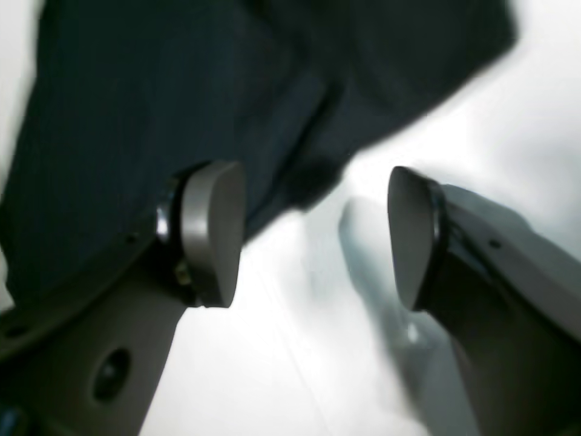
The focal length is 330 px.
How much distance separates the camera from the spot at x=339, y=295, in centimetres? 15.4 cm
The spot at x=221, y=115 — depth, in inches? 7.7 in
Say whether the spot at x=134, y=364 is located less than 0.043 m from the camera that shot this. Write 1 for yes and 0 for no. 0
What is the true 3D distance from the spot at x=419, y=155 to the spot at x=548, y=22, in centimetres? 5.4 cm
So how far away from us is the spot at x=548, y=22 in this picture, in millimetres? 95 mm
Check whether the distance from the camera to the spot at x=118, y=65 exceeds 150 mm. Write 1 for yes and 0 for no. 1
